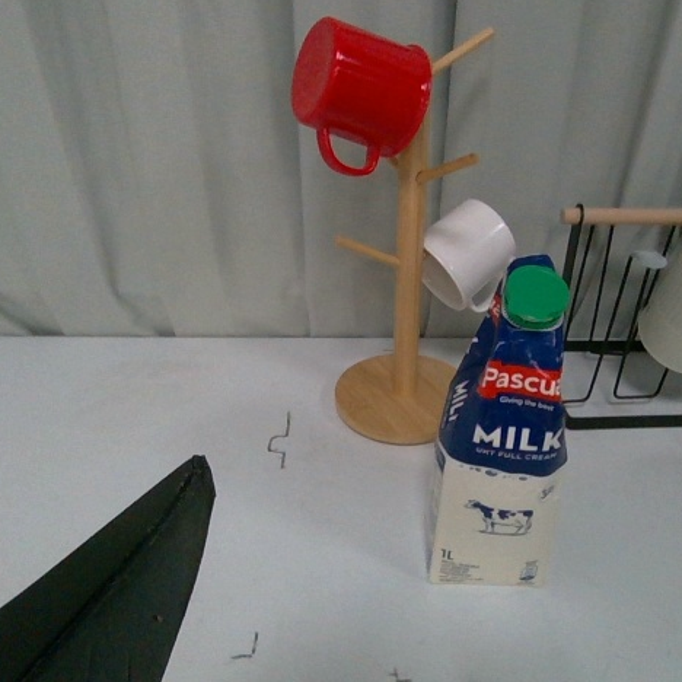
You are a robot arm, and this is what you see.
**Question:** If the end effector should aim straight at the cup at pixel [362, 85], what in-plane move is needed? No need to be exact.
**Answer:** 23 mm to the left, 29 mm up

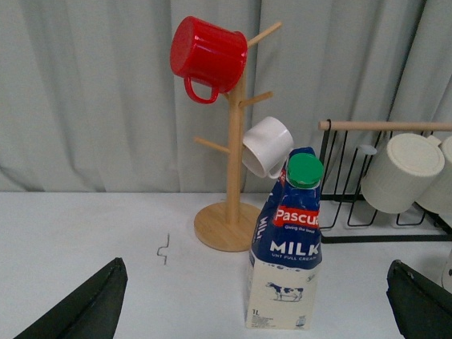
**Question:** If the end effector should aim straight at the cup at pixel [208, 54], what in-plane move is needed? No need to be exact.
**Answer:** 23 mm to the left, 29 mm up

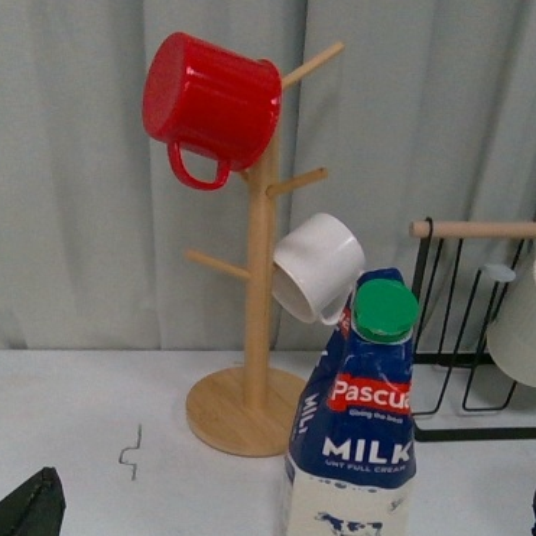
**Question:** If the end effector should aim straight at the cup at pixel [211, 98], what in-plane move is needed? No need to be exact.
**Answer:** 23 mm to the left, 29 mm up

